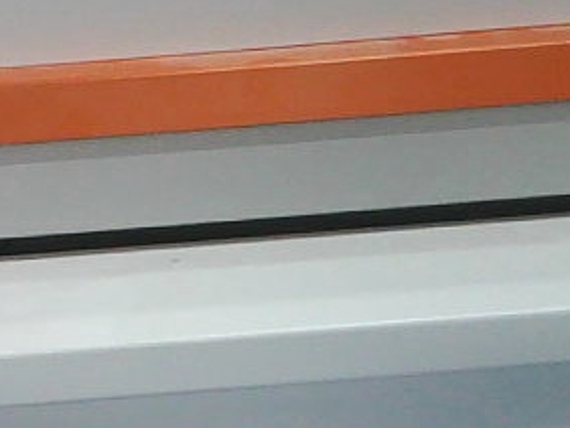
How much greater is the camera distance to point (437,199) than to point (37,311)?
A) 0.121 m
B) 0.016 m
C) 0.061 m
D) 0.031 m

C

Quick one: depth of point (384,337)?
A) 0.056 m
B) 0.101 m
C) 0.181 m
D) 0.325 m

D

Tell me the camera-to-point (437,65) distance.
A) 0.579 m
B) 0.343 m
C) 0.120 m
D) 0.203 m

B

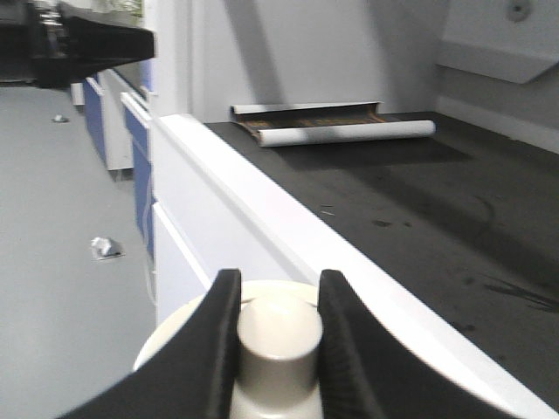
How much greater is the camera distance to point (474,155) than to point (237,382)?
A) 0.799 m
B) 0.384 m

A

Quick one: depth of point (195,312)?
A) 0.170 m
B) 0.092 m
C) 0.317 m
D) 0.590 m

B

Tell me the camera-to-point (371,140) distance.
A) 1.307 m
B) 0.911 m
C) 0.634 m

B

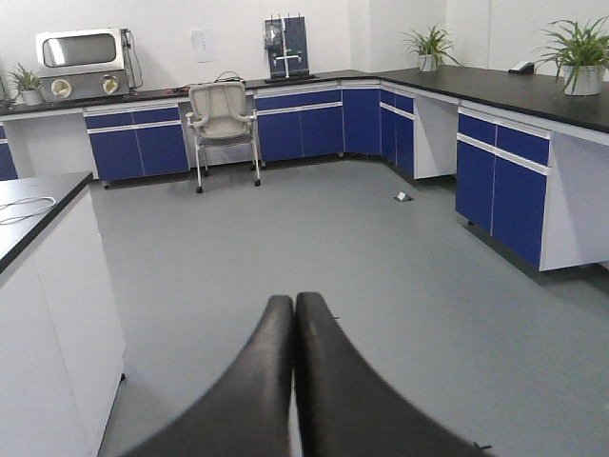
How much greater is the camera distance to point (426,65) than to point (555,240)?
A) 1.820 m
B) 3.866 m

A

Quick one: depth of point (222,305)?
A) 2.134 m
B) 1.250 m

A

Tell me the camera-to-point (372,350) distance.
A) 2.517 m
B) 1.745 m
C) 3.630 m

B

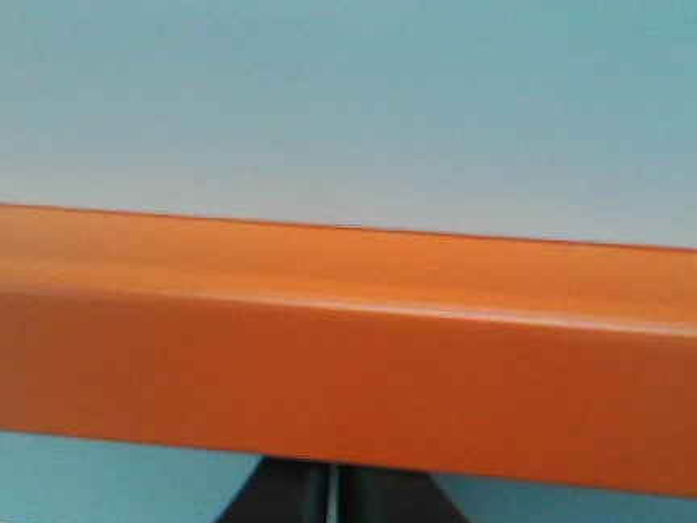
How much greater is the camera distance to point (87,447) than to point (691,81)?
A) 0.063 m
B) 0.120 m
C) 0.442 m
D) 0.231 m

A

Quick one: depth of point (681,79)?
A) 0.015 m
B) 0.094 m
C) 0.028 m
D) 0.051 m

B

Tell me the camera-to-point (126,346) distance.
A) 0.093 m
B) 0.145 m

A

